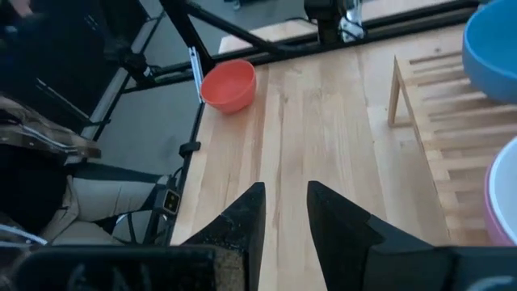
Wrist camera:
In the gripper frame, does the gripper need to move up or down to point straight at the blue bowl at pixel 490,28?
Up.
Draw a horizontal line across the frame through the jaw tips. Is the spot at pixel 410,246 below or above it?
Below.
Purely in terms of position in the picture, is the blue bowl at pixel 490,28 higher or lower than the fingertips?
Higher.
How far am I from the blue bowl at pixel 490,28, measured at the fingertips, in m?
0.376 metres.
